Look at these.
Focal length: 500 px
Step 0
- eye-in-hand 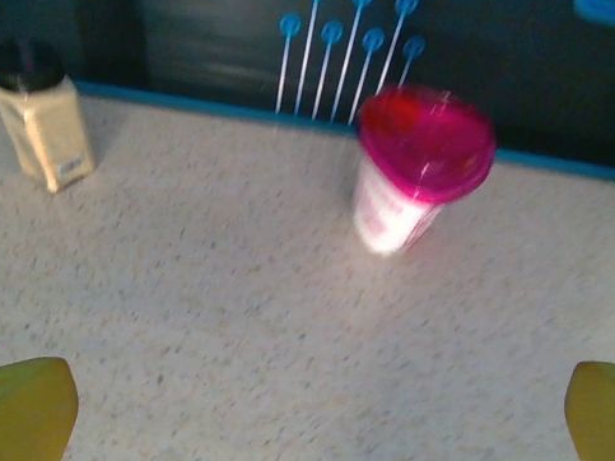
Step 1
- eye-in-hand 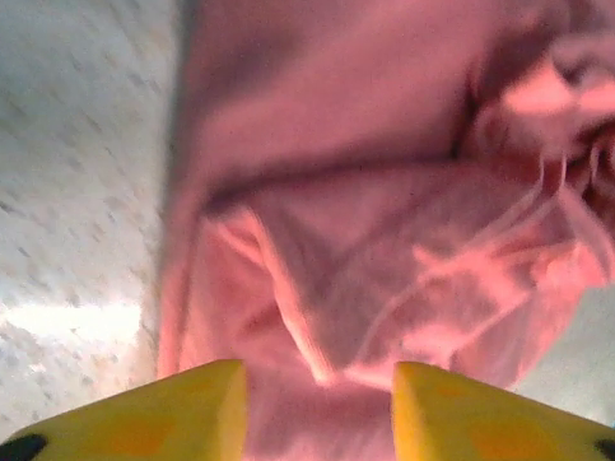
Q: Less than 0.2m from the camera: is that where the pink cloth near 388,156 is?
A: yes
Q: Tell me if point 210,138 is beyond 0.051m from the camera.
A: yes
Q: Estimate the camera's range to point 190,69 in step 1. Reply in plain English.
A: Point 190,69 in step 1 sits 0.117m from the camera.
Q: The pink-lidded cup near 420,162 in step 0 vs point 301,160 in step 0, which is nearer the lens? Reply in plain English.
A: Comparing how far the pink-lidded cup near 420,162 in step 0 and point 301,160 in step 0 are from the camera, the nearer is the pink-lidded cup near 420,162 in step 0.
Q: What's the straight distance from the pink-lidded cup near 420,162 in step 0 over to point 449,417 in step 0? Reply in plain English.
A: Point 449,417 in step 0 lies at a distance from the pink-lidded cup near 420,162 in step 0 of about 0.165m.
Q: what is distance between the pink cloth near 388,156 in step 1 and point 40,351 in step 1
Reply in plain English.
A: distance from the pink cloth near 388,156 in step 1 to point 40,351 in step 1 is roughly 0.115m
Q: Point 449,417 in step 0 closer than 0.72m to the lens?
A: yes
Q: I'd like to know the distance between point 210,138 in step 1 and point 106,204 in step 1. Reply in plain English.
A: The Euclidean distance from point 210,138 in step 1 to point 106,204 in step 1 measures 0.030m.
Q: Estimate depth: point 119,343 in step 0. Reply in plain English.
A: From the lens, point 119,343 in step 0 is about 0.319m away.
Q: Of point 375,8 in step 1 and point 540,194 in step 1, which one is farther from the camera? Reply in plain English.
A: Of point 540,194 in step 1 and point 375,8 in step 1, the one farther from the camera is point 540,194 in step 1.
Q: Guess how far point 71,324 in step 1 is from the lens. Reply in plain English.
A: From where the picture was taken, point 71,324 in step 1 is about 0.129m away.
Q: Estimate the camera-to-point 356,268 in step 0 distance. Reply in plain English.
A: From where the picture was taken, point 356,268 in step 0 is about 0.382m away.
